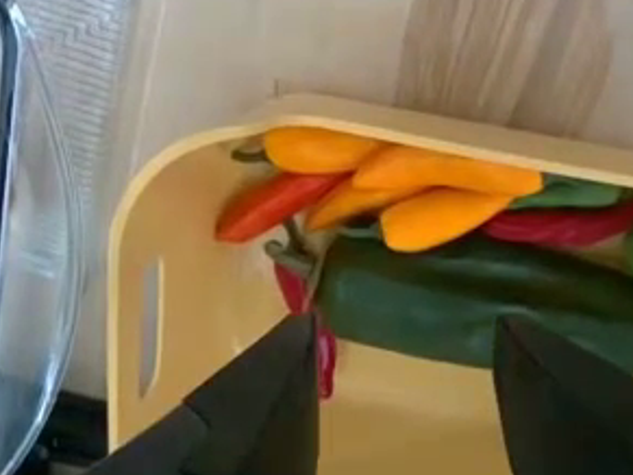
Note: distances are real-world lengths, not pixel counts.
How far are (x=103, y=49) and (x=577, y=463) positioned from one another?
0.659 feet

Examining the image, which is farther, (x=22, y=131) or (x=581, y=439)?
(x=22, y=131)

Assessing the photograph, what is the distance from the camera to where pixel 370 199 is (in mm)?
216

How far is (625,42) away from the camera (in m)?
0.21

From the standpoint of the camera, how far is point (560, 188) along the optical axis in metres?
0.22

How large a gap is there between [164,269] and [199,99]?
6.3 centimetres

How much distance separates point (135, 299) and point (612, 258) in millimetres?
153

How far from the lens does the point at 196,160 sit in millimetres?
178

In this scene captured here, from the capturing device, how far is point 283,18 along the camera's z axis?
21.8 centimetres

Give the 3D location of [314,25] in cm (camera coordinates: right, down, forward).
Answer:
(-0.1, -6.6, 21.8)

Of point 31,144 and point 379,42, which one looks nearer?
point 379,42

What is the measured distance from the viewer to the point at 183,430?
7.0 centimetres

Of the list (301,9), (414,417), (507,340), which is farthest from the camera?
(414,417)

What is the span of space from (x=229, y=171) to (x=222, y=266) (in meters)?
0.04

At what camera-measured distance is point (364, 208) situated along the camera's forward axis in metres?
0.22

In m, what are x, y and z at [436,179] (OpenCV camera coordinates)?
(0.035, -0.017, 0.207)

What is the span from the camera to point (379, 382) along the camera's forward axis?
272 millimetres

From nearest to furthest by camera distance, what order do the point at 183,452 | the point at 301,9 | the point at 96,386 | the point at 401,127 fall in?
the point at 183,452 → the point at 401,127 → the point at 301,9 → the point at 96,386

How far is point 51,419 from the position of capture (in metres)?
0.30

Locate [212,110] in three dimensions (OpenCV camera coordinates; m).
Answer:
(-0.034, -0.042, 0.235)

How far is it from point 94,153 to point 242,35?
69 mm

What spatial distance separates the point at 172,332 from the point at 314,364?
0.431 feet

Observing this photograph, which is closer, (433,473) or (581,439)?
(581,439)
